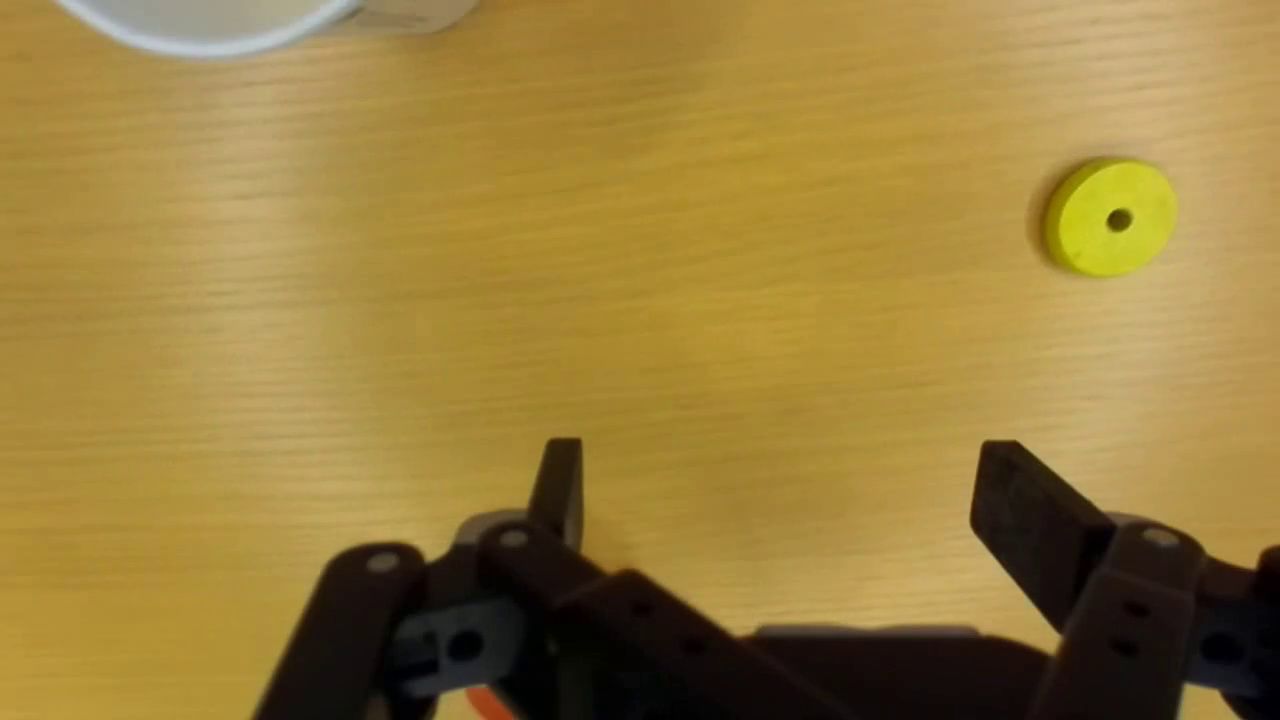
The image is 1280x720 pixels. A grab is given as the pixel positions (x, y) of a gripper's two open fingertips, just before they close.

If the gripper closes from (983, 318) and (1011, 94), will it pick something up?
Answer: No

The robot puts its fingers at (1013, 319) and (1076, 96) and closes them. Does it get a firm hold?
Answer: No

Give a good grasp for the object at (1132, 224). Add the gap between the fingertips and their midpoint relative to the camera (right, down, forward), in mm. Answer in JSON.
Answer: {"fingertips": [[1069, 301], [1141, 126]], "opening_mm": 57, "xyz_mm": [148, -47, 237]}

